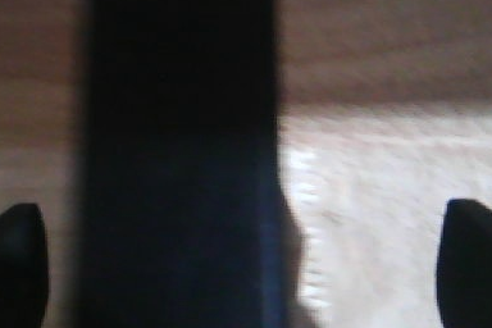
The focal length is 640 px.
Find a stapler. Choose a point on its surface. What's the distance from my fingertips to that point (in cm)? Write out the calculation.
Where the fingertips would meet: at (243, 249), depth: about 12.0 cm
Stapler: at (177, 192), depth: about 12.0 cm
Ahead = object depth - fingertip depth = 12.0 - 12.0 = 0.0 cm
Right of the fingertips: about -1.2 cm
Down from the fingertips: about -1.1 cm
Total distance = sqrt(ahead^2 + right^2 + down^2) = sqrt(0.0^2 + (-1.2)^2 + (-1.1)^2) = 1.6 cm
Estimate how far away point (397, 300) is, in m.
0.18
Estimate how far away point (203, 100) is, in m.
0.13
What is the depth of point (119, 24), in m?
0.13
